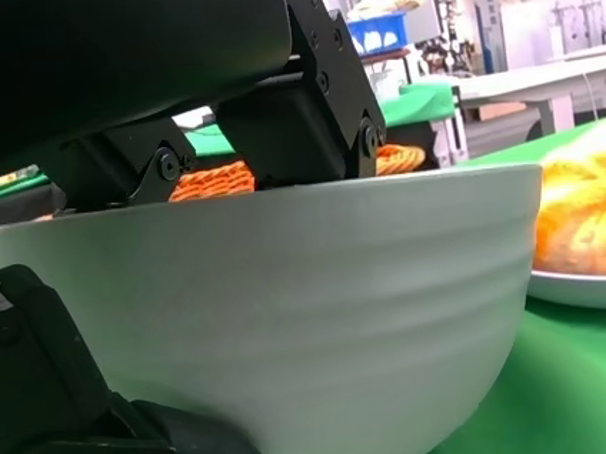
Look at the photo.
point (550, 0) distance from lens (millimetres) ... 5286
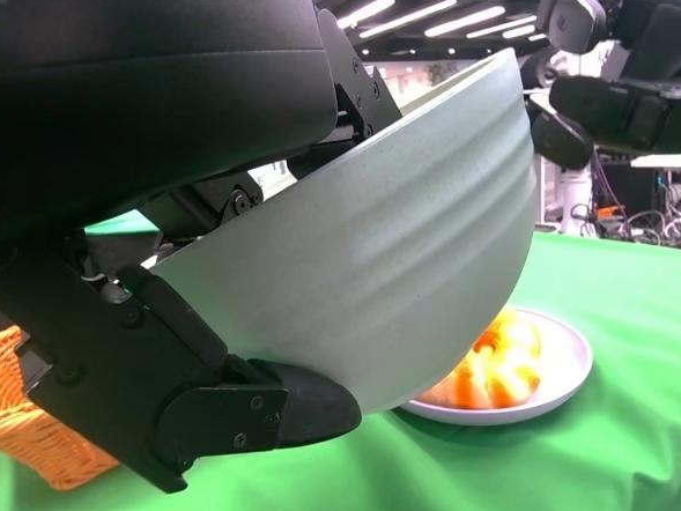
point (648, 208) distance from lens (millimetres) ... 2820
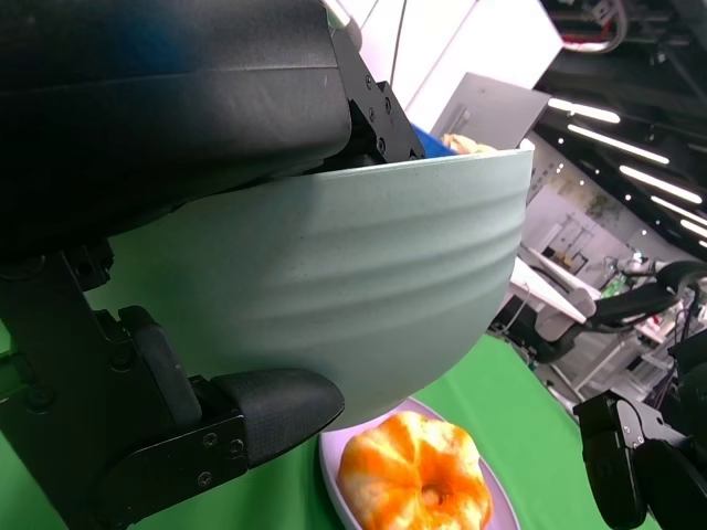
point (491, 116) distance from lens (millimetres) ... 1489
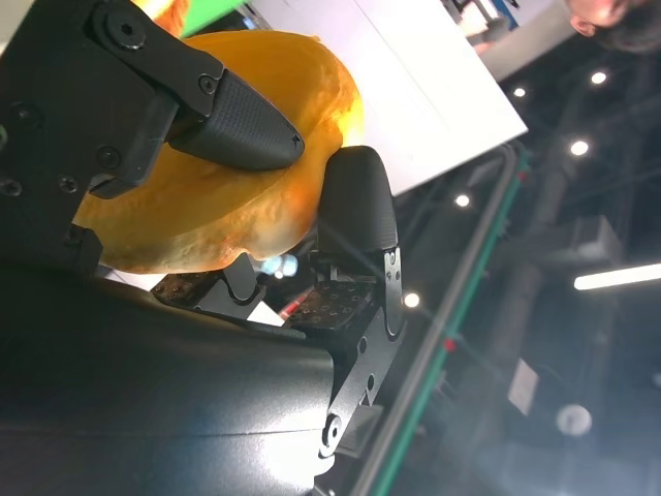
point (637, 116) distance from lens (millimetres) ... 3914
